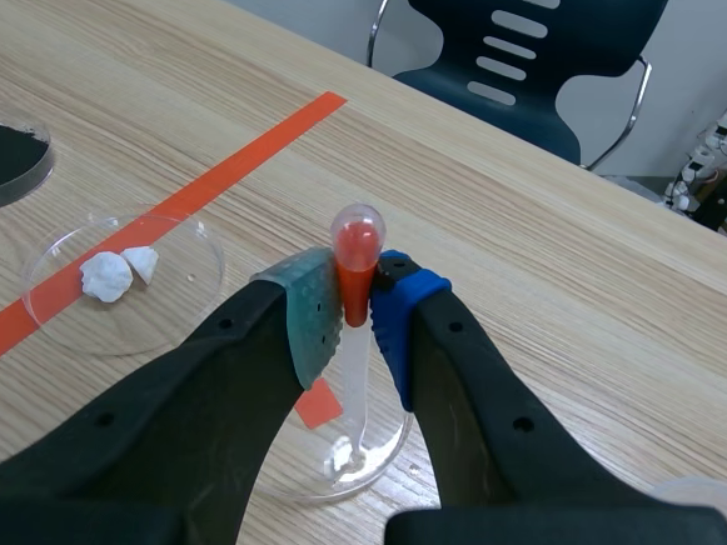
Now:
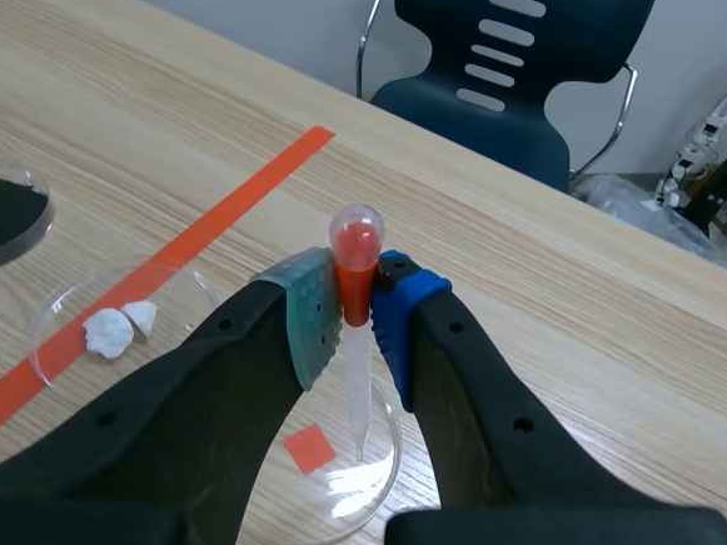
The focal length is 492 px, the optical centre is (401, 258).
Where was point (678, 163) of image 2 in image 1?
[689, 165]
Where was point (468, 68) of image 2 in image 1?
[480, 60]
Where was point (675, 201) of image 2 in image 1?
[684, 204]
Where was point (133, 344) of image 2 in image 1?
[131, 290]
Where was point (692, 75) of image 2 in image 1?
[704, 77]
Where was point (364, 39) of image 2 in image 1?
[376, 27]
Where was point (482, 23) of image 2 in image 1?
[495, 14]
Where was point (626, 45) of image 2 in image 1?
[640, 39]
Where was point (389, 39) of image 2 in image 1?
[401, 30]
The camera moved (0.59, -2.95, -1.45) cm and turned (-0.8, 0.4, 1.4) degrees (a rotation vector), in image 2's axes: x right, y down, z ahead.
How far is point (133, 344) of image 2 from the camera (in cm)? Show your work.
Match in image 1: (131, 290)
Lens distortion: small
With the camera's turn undone = (131, 290) rotated by (0.8, -0.4, -1.4) degrees = (128, 290)
Shift in y = 290 - 344 = -54 px
Pixels from centre = 290 - 258 = 32 px
Depth = (focal length * move down - pixels from centre * move ahead) / shift = (492 * (-2.95) - 32 * (-1.45)) / (-54) = (-1451.4 - (-46.4)) / (-54) = -1405 / (-54) = 26.0 cm
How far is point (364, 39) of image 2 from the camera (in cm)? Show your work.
Match in image 1: (376, 27)
Lens distortion: small
With the camera's turn undone = (376, 27) rotated by (0.8, -0.4, -1.4) degrees = (367, 19)
Shift in y = 19 - 39 = -20 px
Pixels from centre = 19 - 258 = -239 px
Depth = (focal length * move down - pixels from centre * move ahead) / shift = (492 * (-2.95) - (-239) * (-1.45)) / (-20) = (-1451.4 - 346.55) / (-20) = -1797.95 / (-20) = 89.9 cm
